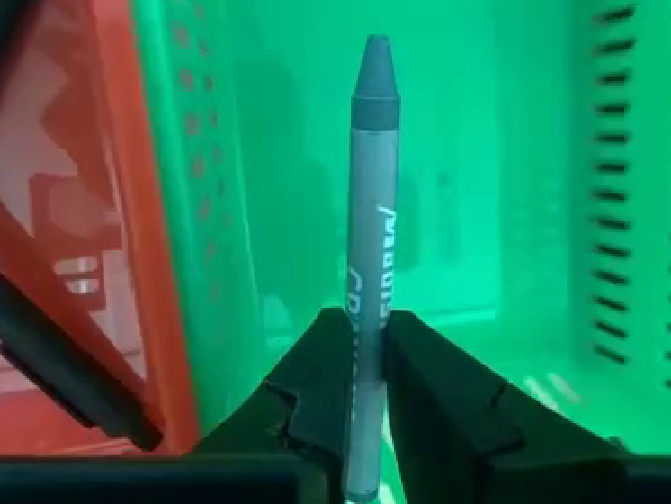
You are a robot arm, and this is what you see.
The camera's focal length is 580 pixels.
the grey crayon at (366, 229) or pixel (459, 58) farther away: pixel (459, 58)
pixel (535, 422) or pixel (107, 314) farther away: pixel (107, 314)
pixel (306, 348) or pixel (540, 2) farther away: pixel (540, 2)
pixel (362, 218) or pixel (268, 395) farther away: pixel (362, 218)
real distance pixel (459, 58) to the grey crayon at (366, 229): 74 millimeters
